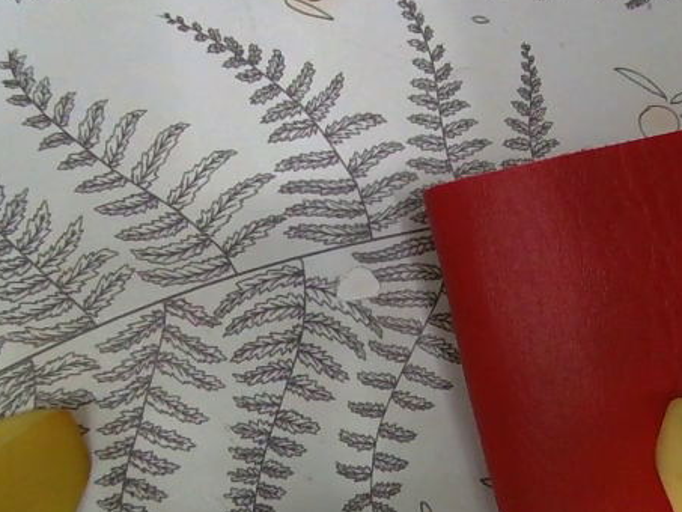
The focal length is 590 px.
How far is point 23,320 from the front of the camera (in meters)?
0.100

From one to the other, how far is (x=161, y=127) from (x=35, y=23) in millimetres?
30

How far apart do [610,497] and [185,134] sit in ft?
0.314

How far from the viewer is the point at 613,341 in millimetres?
98

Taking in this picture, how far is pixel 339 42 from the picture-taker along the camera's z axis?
109mm

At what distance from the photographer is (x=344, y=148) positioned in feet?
0.351

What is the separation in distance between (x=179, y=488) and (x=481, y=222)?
0.218 ft

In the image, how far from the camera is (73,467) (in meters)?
0.096

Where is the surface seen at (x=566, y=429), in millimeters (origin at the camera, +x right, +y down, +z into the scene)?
(37, 29, 97)

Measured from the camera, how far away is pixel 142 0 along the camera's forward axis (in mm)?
107

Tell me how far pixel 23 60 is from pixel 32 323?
0.153ft

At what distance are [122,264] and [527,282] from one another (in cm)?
6.9

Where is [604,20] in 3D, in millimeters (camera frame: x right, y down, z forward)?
(53, -48, 114)

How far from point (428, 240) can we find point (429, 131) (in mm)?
20

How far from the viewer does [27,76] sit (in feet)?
0.341

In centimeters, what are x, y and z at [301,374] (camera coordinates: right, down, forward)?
(-0.7, 2.0, 10.2)

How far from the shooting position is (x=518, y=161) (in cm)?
10.9

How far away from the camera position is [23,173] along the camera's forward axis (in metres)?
0.102
